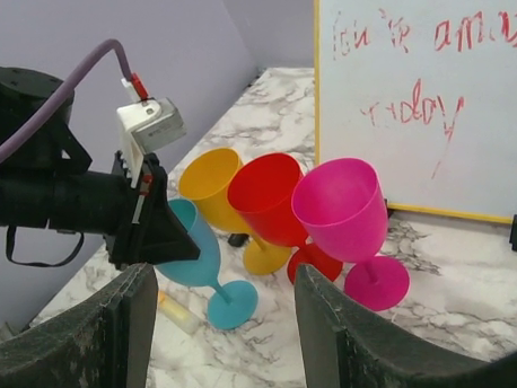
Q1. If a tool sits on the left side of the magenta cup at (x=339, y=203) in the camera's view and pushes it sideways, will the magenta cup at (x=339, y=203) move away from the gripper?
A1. yes

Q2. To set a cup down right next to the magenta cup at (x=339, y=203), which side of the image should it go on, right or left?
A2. right

